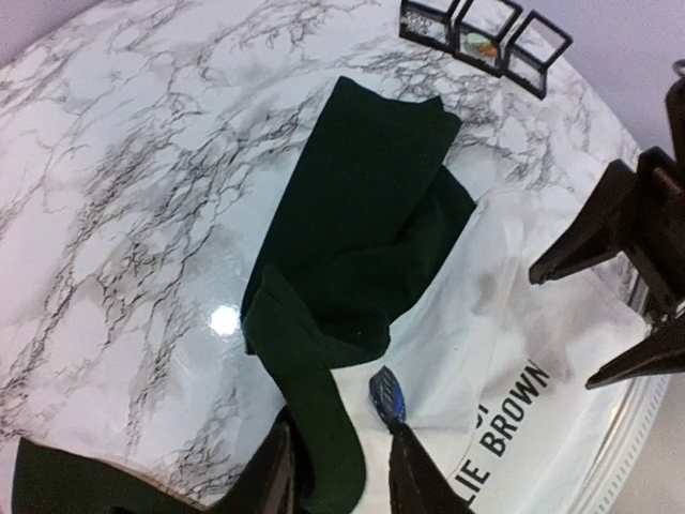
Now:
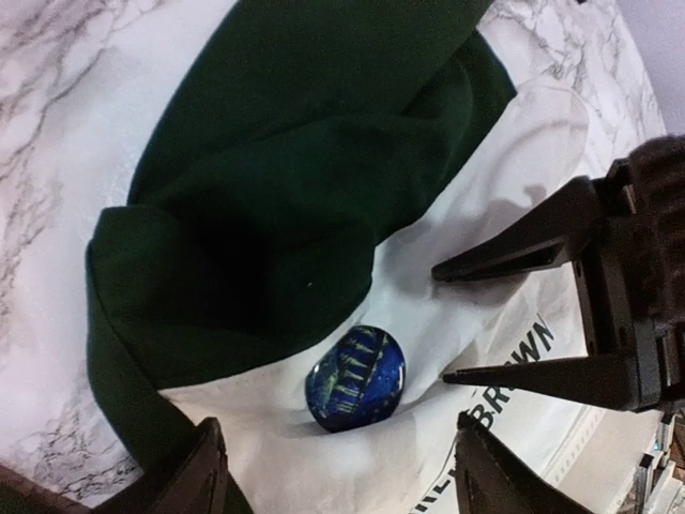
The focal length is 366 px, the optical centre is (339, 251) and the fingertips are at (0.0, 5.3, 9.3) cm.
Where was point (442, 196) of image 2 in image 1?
[427, 289]
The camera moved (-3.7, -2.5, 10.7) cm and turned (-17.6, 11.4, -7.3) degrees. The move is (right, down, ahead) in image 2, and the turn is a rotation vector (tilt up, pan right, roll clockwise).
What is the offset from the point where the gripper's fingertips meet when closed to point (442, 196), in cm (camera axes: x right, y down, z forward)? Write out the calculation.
Same point in image 1: (427, 289)
Lens distortion: small
With the camera's turn undone = (427, 289) rotated by (17.6, -11.4, 7.3) degrees = (355, 182)
Parallax in x = 355 − 442 = -87 px
Pixels from centre = 355 − 339 = 16 px
Depth = (focal length × move right − pixels from centre × move ahead) ÷ parallax = (366 × (-3.7) − 16 × 10.7) ÷ (-87) = (-1354.2 − 171.2) ÷ (-87) = -1525.4 ÷ (-87) = 17.5 cm
Right of the camera ≈ 5.1 cm
Down from the camera ≈ -2.7 cm
Offset = (right, down, depth) − fingertips = (5.1, -2.7, 17.5) − (0.0, 5.3, 9.3) = (5.1, -8.0, 8.2) cm
Between the fingers? no
